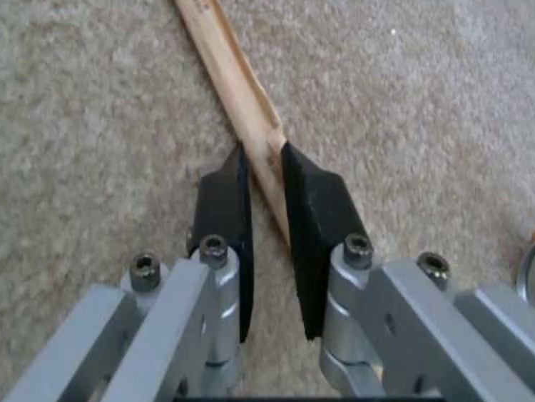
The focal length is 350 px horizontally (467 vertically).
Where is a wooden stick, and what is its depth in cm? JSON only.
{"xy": [255, 120], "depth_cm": 14.3}
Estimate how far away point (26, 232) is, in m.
0.098
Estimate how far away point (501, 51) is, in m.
0.351
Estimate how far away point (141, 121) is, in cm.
12.7
